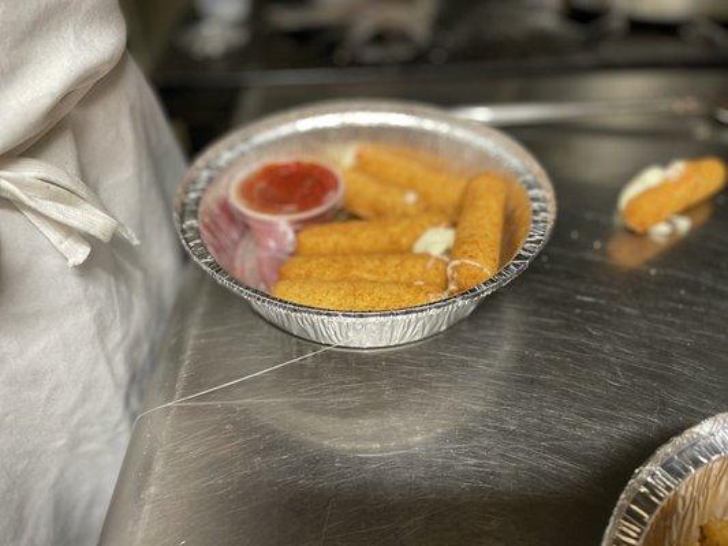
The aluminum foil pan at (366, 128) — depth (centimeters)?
57.6
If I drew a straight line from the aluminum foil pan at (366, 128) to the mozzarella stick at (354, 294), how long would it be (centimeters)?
14.0
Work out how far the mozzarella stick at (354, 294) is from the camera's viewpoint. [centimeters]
46.7
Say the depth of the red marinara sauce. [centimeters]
52.9
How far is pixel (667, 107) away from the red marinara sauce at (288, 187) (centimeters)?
24.5
